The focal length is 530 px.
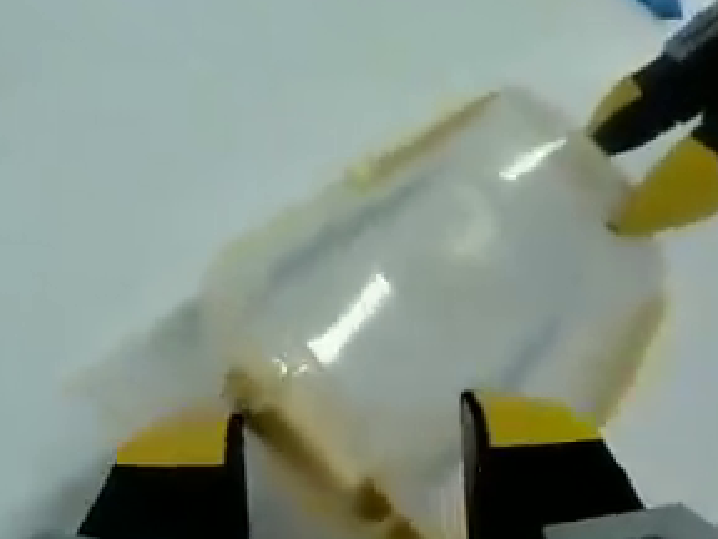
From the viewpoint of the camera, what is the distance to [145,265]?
18.4 cm

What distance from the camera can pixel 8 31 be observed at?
0.190m

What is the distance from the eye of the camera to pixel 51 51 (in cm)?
19.7

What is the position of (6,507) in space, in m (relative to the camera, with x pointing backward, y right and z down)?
(-0.130, -0.109, 0.083)

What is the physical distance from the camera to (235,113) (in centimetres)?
22.9

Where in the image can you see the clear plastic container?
[440,300]

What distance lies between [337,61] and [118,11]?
0.401ft

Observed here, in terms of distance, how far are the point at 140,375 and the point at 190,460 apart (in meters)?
0.092

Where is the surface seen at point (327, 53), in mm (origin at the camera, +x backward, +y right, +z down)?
(-271, -17, -117)

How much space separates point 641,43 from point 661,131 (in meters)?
0.389

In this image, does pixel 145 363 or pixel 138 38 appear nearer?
pixel 145 363

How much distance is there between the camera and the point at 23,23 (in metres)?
0.195

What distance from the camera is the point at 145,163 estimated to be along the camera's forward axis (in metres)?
0.200

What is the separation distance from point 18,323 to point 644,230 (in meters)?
0.225

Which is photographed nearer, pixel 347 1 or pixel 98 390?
pixel 98 390

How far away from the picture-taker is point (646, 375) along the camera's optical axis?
0.276 metres

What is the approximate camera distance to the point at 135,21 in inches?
8.81

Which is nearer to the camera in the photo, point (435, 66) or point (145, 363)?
point (145, 363)
